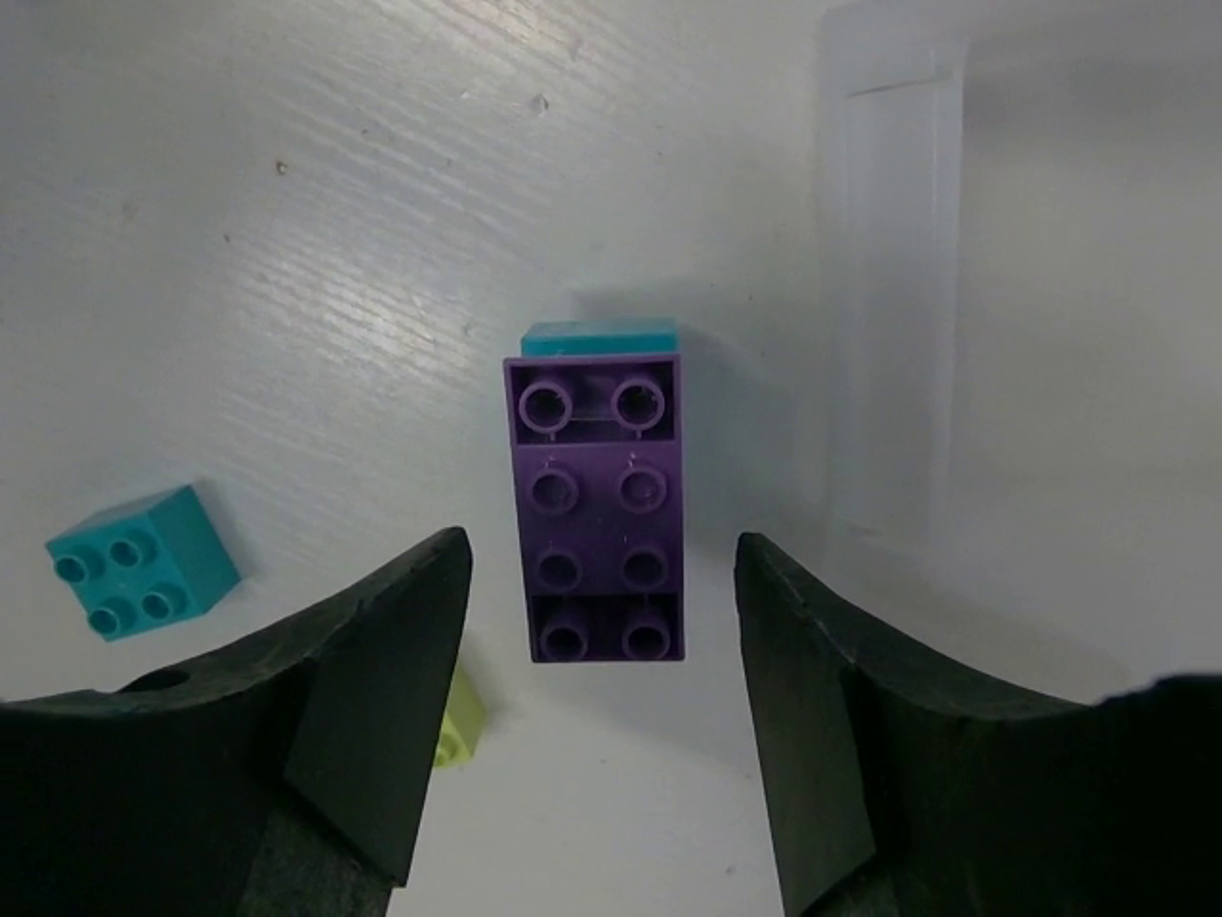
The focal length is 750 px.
If the lime green lego at column 464, row 707 is nudged a bit to the right in the camera view, does the horizontal gap between it and the cyan lego at column 146, row 564 shrink?
=> no
If the long purple lego at column 592, row 419 were shoved straight toward the cyan lego at column 146, row 564, which way would it slide in the camera's view, right or left?
=> left
If a horizontal line swept up the image from its bottom edge, which would it touch first, the long purple lego at column 592, row 419 or the lime green lego at column 464, row 707?
=> the lime green lego
If a cord tied at the lens exactly reached the lime green lego at column 464, row 707, would it be too short for the long purple lego at column 592, row 419?
=> no
